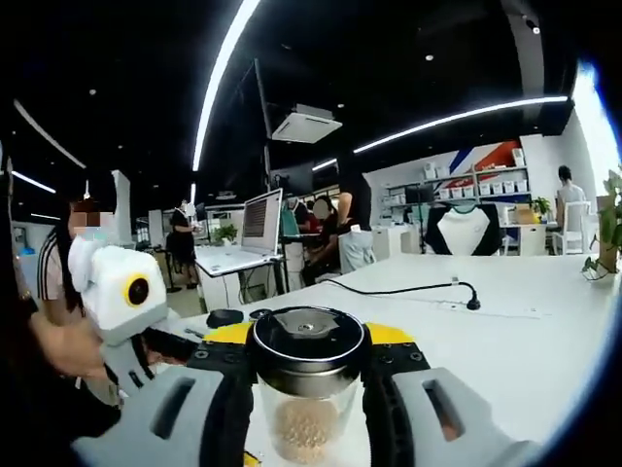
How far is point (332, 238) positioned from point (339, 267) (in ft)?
1.011

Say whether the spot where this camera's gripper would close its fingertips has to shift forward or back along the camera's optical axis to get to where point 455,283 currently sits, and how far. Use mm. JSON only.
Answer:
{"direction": "forward", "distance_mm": 248}

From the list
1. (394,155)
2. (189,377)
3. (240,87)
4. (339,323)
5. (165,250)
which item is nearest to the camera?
(189,377)

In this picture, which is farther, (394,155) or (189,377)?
(394,155)

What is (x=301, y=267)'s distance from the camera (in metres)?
2.195

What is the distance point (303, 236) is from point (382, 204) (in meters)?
4.487

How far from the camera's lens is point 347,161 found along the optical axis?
1695 mm

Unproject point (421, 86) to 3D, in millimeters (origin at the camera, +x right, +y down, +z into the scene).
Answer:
(1767, -2293, 2219)

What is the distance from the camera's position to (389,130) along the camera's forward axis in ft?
12.583

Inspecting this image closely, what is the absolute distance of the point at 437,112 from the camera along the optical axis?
2852 mm

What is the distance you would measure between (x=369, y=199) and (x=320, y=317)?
1.695 m

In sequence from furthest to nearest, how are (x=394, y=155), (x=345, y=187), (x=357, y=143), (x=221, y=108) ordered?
1. (x=394, y=155)
2. (x=357, y=143)
3. (x=221, y=108)
4. (x=345, y=187)

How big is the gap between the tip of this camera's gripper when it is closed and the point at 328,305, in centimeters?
43.2

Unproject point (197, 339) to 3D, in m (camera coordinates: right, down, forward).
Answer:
(-0.096, 0.092, 0.142)

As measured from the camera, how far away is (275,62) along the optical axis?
187.3cm

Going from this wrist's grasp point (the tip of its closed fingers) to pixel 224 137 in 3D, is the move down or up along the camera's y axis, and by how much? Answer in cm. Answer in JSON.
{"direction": "up", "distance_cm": 53.4}

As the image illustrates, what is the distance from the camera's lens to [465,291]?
43.2 cm

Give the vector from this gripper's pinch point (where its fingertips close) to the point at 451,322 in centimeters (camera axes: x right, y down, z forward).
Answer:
(28.3, 12.8, 18.7)

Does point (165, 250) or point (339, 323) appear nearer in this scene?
point (339, 323)

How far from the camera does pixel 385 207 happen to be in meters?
5.640

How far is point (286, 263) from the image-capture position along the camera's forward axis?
6.749 feet

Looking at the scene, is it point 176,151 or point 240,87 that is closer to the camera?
point 240,87

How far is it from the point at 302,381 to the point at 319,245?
216.7 cm

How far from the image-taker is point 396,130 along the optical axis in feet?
12.026

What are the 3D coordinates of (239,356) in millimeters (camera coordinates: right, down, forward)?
(-28, 50, 69)

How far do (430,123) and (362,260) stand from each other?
2948 millimetres

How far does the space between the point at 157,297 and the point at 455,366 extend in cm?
37.5
